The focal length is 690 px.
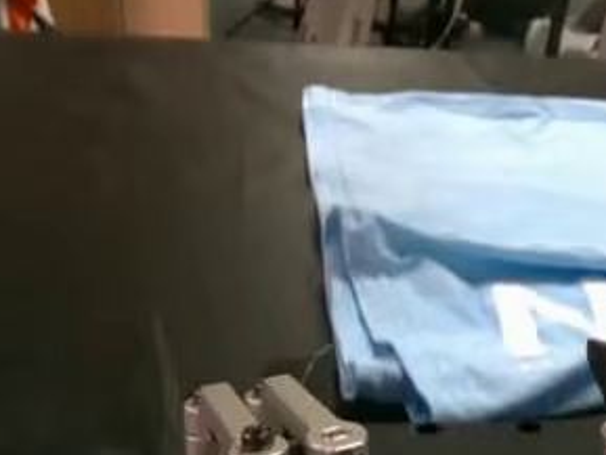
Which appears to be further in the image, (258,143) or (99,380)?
(258,143)

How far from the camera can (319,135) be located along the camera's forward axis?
43.9 cm

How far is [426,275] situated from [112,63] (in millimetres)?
332

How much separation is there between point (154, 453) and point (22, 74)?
357mm

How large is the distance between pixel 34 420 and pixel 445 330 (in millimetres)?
148

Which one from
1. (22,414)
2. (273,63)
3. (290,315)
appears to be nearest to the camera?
(22,414)

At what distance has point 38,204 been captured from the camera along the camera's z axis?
36.6 cm

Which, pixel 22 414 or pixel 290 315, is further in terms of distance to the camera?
pixel 290 315

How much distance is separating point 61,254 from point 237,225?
0.257 ft

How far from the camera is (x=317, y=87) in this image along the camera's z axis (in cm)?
50.9

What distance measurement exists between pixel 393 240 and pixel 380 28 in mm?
2294

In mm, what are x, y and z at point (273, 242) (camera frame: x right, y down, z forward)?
(-12, 7, 342)

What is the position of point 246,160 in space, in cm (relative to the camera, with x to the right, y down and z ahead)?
(-3.1, -3.9, 41.4)

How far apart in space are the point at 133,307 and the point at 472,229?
16.2 cm

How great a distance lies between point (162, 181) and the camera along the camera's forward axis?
389mm

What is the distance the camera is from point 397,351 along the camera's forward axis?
260mm

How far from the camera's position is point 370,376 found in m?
0.25

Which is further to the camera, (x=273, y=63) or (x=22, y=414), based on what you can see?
(x=273, y=63)

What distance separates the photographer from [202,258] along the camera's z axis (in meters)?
0.33

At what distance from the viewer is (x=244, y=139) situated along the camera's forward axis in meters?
0.44

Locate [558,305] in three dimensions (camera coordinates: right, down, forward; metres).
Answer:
(0.112, 0.034, 0.289)

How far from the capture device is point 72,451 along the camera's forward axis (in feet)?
0.78

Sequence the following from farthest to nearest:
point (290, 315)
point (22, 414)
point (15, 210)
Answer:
point (15, 210)
point (290, 315)
point (22, 414)
